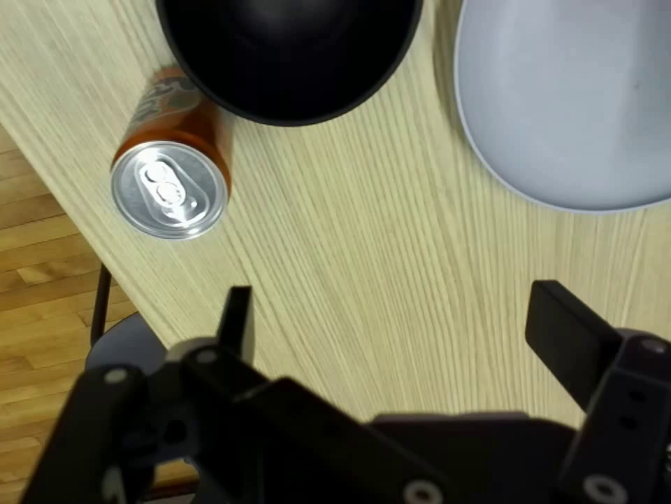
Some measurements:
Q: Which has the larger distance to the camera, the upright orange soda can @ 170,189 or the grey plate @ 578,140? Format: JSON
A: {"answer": "grey plate"}
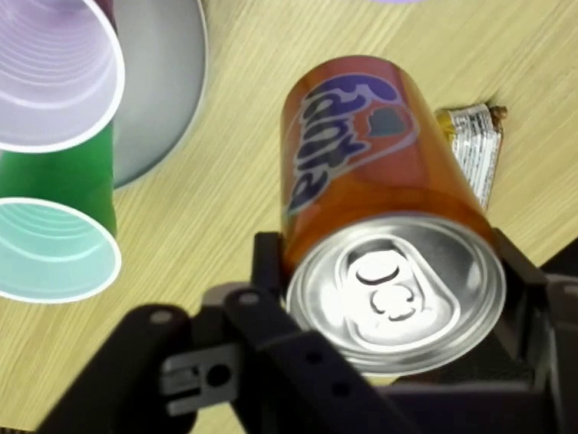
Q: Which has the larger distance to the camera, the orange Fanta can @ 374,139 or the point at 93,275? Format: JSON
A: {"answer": "point at 93,275"}
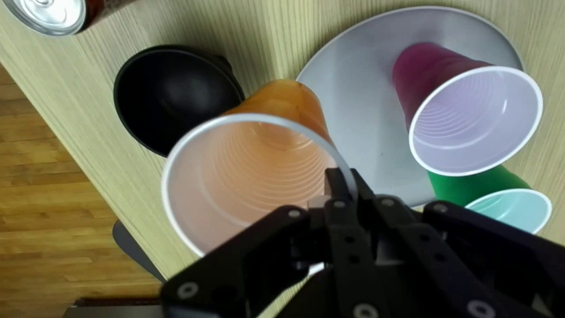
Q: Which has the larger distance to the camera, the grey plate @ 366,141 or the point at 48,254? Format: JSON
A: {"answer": "point at 48,254"}
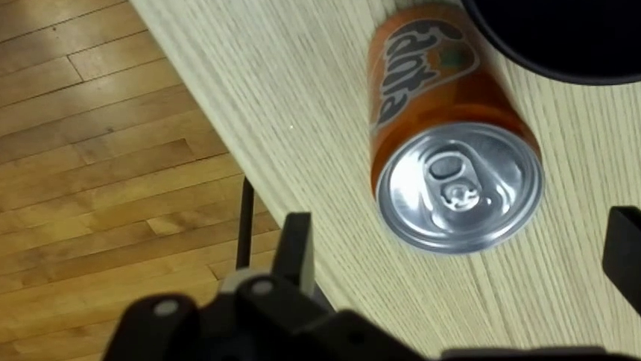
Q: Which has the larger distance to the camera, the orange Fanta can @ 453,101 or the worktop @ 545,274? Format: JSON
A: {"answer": "worktop"}
